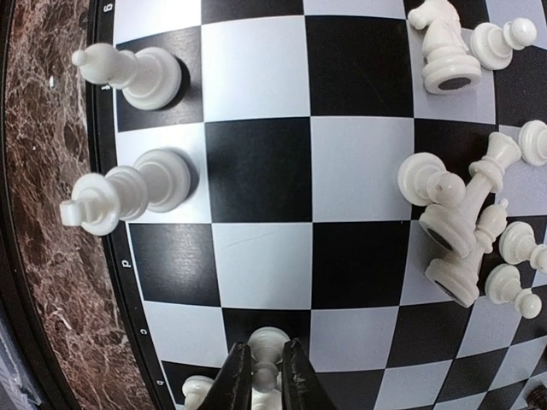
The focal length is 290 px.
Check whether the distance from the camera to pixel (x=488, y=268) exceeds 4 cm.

Yes.

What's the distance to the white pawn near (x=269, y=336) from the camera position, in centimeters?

9

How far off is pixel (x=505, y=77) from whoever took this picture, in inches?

3

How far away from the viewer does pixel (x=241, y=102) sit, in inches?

3

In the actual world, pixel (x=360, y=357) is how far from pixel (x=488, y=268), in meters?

0.06

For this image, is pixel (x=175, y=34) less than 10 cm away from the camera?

Yes.

